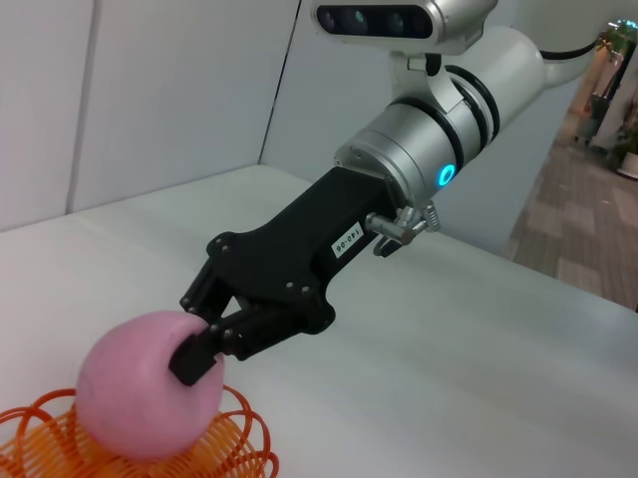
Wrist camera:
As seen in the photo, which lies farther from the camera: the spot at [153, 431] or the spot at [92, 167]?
spot at [92, 167]
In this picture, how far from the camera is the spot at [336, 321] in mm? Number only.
524
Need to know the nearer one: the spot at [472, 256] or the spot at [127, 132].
spot at [127, 132]
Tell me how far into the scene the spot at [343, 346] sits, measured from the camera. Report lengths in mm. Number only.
490
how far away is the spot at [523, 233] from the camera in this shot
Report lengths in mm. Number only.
2651
